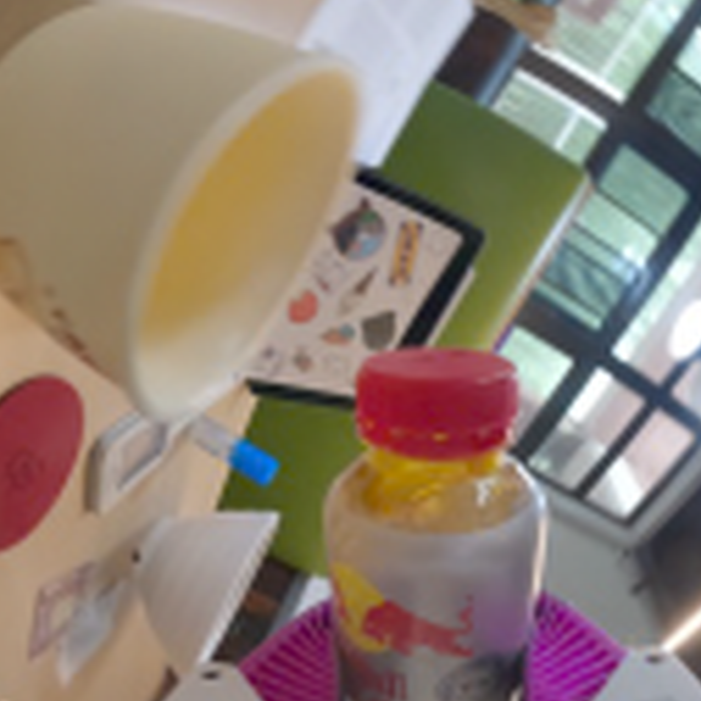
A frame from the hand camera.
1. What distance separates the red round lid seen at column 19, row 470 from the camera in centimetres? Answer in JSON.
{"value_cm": 16.4}
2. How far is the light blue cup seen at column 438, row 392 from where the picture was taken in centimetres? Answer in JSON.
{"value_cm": null}
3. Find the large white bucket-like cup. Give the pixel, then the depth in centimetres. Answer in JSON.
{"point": [152, 175], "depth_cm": 7.0}
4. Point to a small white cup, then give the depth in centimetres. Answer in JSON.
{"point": [208, 581], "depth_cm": 33.7}
